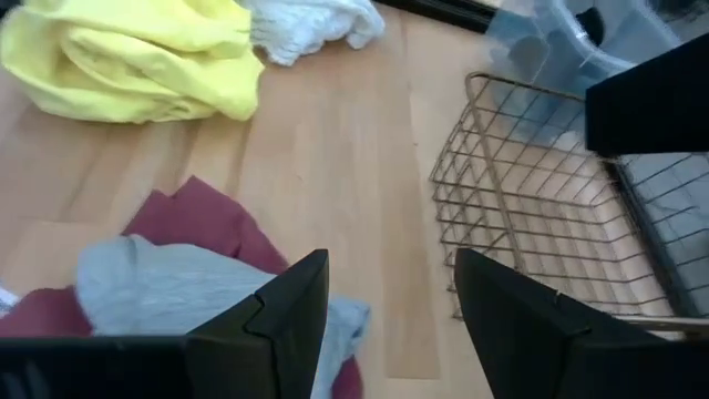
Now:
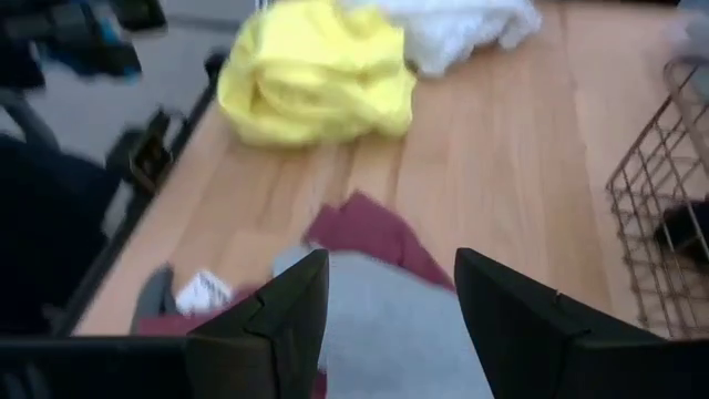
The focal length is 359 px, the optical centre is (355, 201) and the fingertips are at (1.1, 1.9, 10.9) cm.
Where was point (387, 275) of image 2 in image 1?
[219, 266]
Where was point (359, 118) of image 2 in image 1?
[196, 98]
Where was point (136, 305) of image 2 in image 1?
out of view
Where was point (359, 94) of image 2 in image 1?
[197, 73]
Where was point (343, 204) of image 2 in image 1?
[177, 191]
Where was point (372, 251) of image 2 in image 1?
[206, 242]
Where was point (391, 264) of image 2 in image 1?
[225, 255]
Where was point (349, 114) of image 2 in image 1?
[184, 94]
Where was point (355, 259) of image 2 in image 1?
[184, 251]
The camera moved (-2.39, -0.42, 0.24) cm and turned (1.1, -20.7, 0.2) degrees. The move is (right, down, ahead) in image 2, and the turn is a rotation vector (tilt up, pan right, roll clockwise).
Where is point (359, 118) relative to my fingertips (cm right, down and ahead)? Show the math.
Match in image 1: (196, 98)
Lens distortion: small
With the camera's turn undone = (196, 98) rotated by (-1.1, 20.7, -0.2) degrees = (335, 114)
Disparity in x = 335 − 359 = -24 px
Pixels from centre = 335 − 355 = -20 px
Depth = (focal length × move right − pixels from centre × move ahead) ÷ disparity = (359 × (-2.39) − (-20) × 0.24) ÷ (-24) = (-858.01 − (-4.8)) ÷ (-24) = -853.21 ÷ (-24) = 35.6 cm
Right of the camera = (x − centre x) × depth ÷ focal length = (359 − 355) × 35.6 ÷ 359 = 0.4 cm
Down from the camera = (y − centre y) × depth ÷ focal length = (118 − 201) × 35.6 ÷ 359 = -8.2 cm
From the fingertips = (right, down, depth) − fingertips = (0.4, -8.2, 35.6) − (1.1, 1.9, 10.9) = (-0.7, -10.1, 24.7) cm
Between the fingers? no
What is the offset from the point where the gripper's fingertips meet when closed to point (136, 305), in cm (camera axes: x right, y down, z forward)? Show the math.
Match in image 1: out of view, so can't triangulate
Depth ≈ 28.7 cm
Right of the camera ≈ -17.7 cm
Down from the camera ≈ 8.4 cm
From the fingertips = (right, down, depth) − fingertips = (-17.7, 8.4, 28.7) − (1.1, 1.9, 10.9) = (-18.8, 6.5, 17.8) cm
Between the fingers? no
